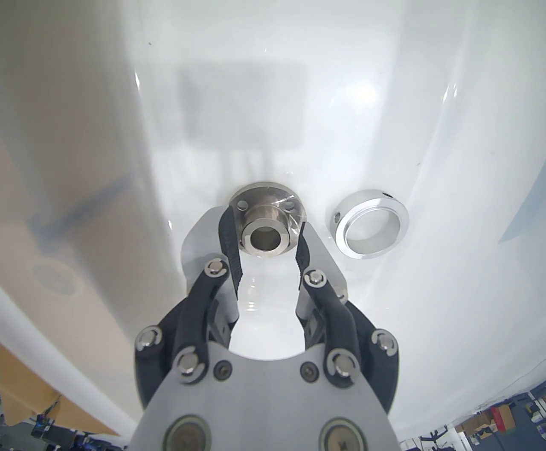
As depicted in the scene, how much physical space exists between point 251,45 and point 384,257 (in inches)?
6.68

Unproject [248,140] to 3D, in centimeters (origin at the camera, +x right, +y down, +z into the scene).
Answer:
(-0.9, -5.1, 11.7)

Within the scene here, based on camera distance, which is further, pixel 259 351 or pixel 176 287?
pixel 259 351

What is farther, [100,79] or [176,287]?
[176,287]

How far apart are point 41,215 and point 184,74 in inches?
3.50

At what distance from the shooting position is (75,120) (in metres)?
0.076

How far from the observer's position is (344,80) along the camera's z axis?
10.3 cm

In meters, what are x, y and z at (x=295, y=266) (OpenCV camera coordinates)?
(0.025, 0.032, 0.170)

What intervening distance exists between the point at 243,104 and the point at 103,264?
10.6 centimetres

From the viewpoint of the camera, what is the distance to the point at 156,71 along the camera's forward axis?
0.098m

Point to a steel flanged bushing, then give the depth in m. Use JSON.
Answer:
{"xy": [266, 231], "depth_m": 0.129}

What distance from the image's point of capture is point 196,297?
79mm

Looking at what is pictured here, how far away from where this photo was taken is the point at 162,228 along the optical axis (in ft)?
0.463

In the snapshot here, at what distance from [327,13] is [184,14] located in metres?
0.066

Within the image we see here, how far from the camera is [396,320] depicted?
0.217 metres

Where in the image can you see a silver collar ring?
[372, 224]

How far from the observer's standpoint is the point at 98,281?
3.53 inches

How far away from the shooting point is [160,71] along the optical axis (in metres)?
0.099
